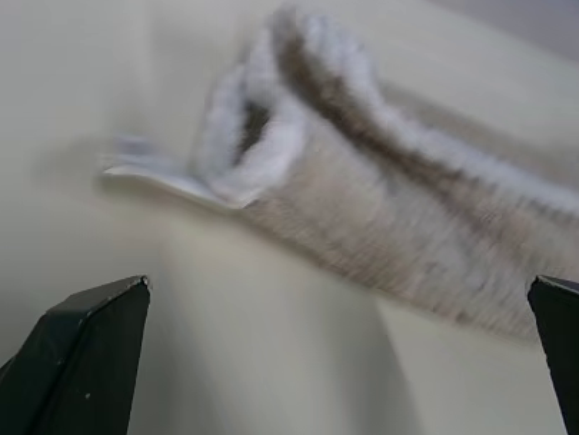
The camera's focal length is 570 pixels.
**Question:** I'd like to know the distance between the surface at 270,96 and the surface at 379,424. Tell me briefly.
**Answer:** I get 9.6 cm.

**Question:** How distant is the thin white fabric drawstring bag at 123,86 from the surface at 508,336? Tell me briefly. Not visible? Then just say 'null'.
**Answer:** null

